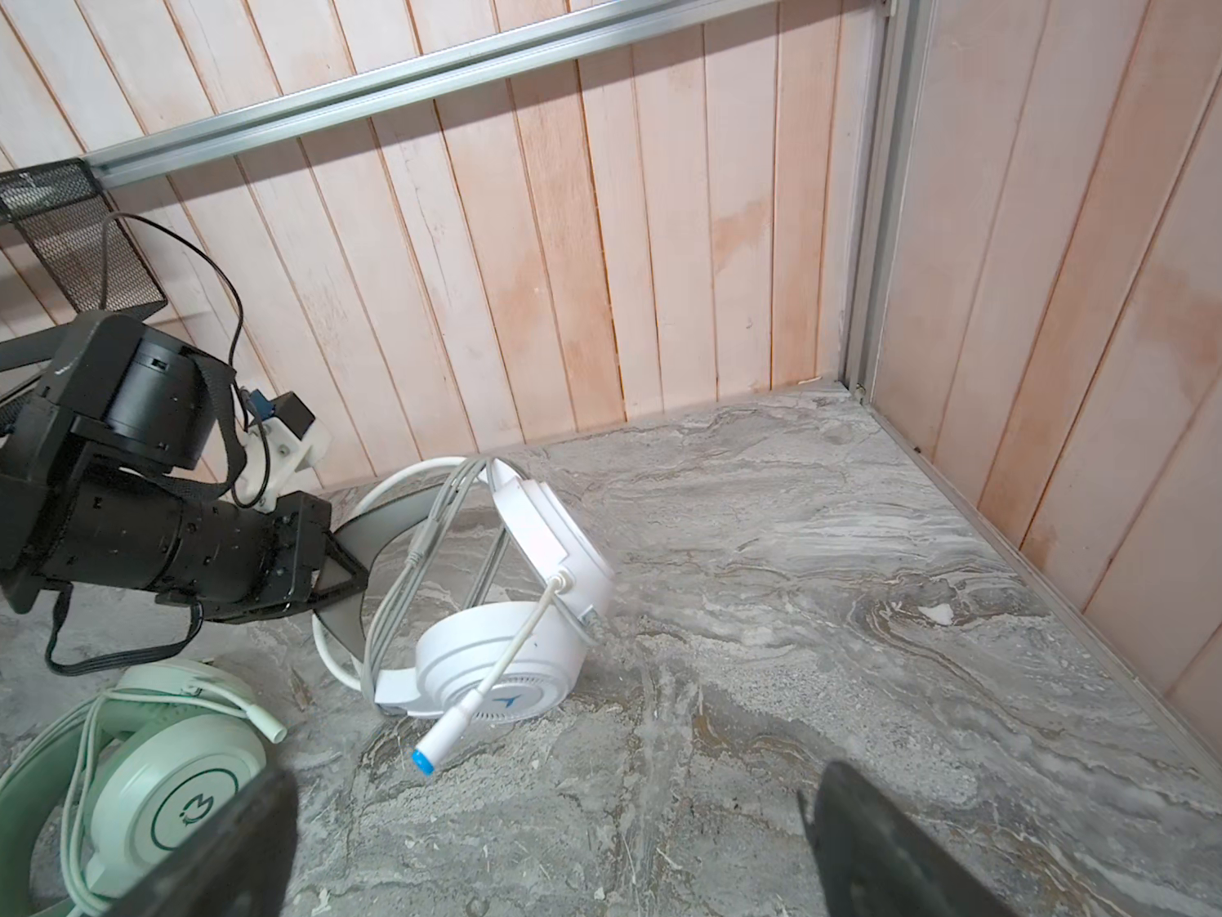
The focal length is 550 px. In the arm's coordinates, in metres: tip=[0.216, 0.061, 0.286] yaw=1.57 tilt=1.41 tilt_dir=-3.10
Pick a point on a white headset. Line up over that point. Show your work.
White headset: at (501, 667)
Where the gripper would land: below the picture
Error right in the picture ~ -0.056 m
Error up in the picture ~ 0.126 m
Picture right, in the arm's axes = (cos(yaw), sin(yaw)) = (cos(1.57), sin(1.57)) = (0.001, 1.000)
Picture up, in the arm's axes = (-sin(yaw), cos(yaw)) = (-1.000, 0.001)
Move = error right * picture right + error up * picture up = -0.056 * (0.001, 1.000) + 0.126 * (-1.000, 0.001) = (-0.126, -0.056) m
New position = tip + move = (0.216, 0.061) + (-0.126, -0.056) = (0.090, 0.005) m
Distance to move = sqrt((-0.126)**2 + (-0.056)**2) = 0.138 m
Lined up already (within 0.02 m)? 0.138 >= 0.02, so no
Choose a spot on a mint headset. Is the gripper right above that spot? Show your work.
Mint headset: at (180, 798)
Where the gripper would land: below the picture
Error right in the picture ~ -0.292 m
Error up in the picture ~ 0.126 m
Picture right, in the arm's axes = (cos(yaw), sin(yaw)) = (cos(1.57), sin(1.57)) = (0.001, 1.000)
Picture up, in the arm's axes = (-sin(yaw), cos(yaw)) = (-1.000, 0.001)
Move = error right * picture right + error up * picture up = -0.292 * (0.001, 1.000) + 0.126 * (-1.000, 0.001) = (-0.126, -0.292) m
New position = tip + move = (0.216, 0.061) + (-0.126, -0.292) = (0.090, -0.231) m
Distance to move = sqrt((-0.126)**2 + (-0.292)**2) = 0.318 m
Lined up (within 0.02 m)? 0.318 >= 0.02, so no
